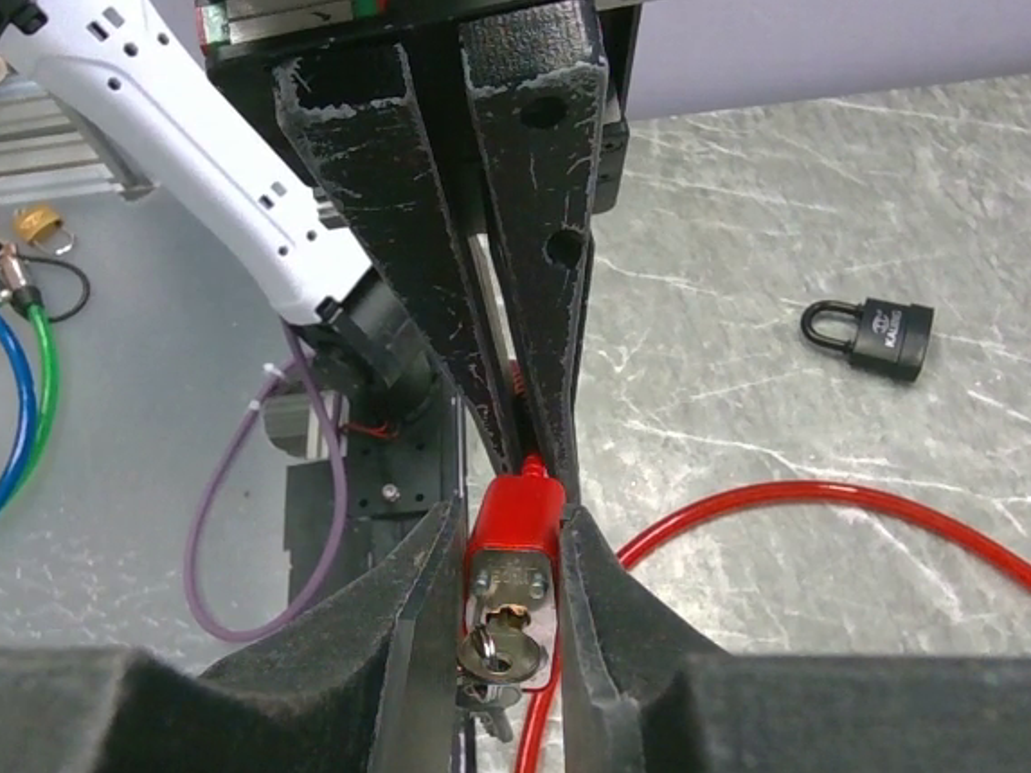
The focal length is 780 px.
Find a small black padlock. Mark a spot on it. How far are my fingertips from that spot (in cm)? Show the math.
Where the fingertips would meet: at (511, 522), depth ~ 14.9 cm
Small black padlock: at (884, 347), depth ~ 55.4 cm
Ahead = object depth - fingertip depth = 55.4 - 14.9 = 40.5 cm
Right of the fingertips ~ 25.0 cm
Down from the fingertips ~ -7.3 cm
Distance = sqrt(ahead**2 + right**2 + down**2) = sqrt(40.5**2 + 25.0**2 + (-7.3)**2) = 48.2 cm
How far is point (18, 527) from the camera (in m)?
0.577
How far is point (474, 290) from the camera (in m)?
0.160
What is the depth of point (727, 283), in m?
0.621
